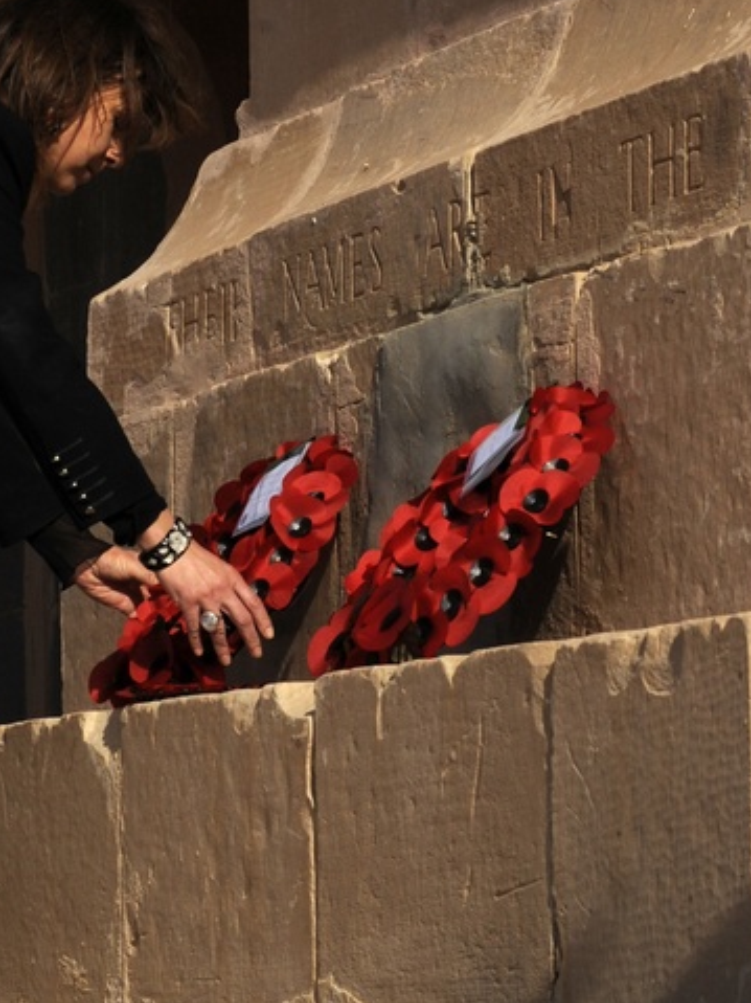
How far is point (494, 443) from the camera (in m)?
6.117
